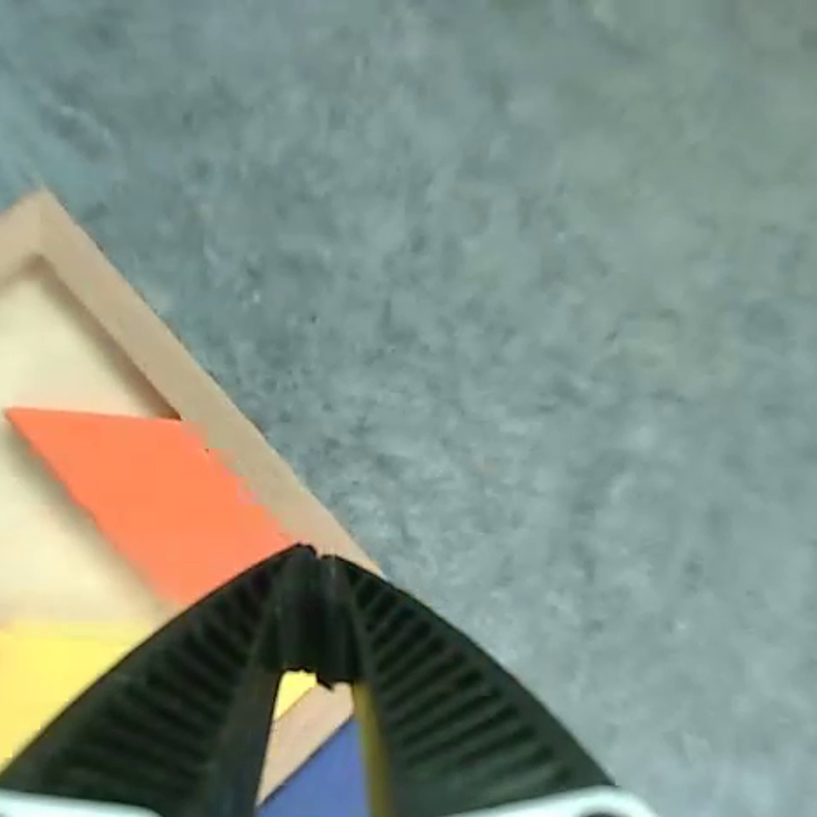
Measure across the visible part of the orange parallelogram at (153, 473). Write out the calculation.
True size ≈ 2.6 cm
Edge pixels: (97, 523), (197, 435)
Size in pixels = √((197 − 97)² + (523 − 435)²) = 133 px
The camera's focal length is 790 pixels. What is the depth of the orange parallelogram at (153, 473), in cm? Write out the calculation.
Distance from the camera = focal length × true size / size in pixels = 790 × 2.6 / 133 = 15.4 cm
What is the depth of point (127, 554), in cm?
15.7
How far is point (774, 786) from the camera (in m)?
0.18
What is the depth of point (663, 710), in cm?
17.8
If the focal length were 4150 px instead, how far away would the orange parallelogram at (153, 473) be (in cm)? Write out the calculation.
Distance from the camera = focal length × true size / size in pixels = 4150 × 2.6 / 133 = 81.1 cm
